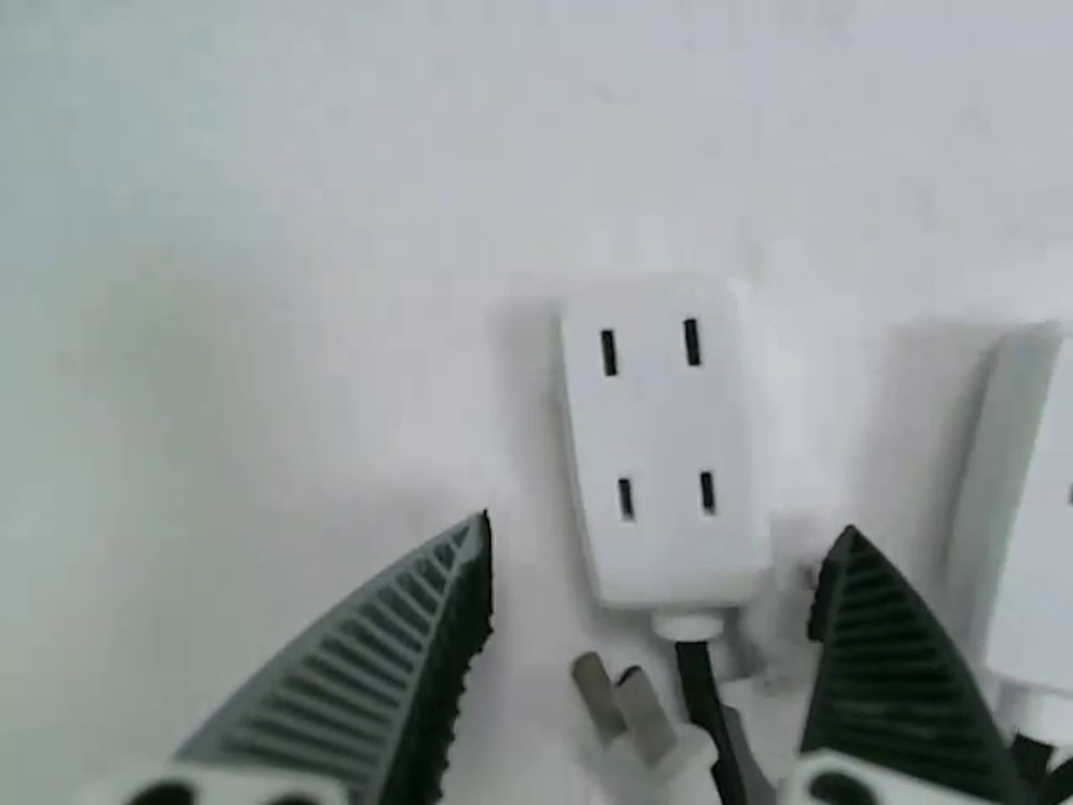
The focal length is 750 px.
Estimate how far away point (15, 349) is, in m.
0.18
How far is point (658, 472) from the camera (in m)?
0.13
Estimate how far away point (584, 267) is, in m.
0.14
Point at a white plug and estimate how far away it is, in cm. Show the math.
Position in the image: (661, 436)
Endpoints: (648, 280), (680, 609)
Size in pixels = √((680 - 648)² + (609 - 280)²) = 331 px
True size ≈ 5.7 cm
Distance = focal length × true size / size in pixels = 750 × 5.7 / 331 = 12.9 cm
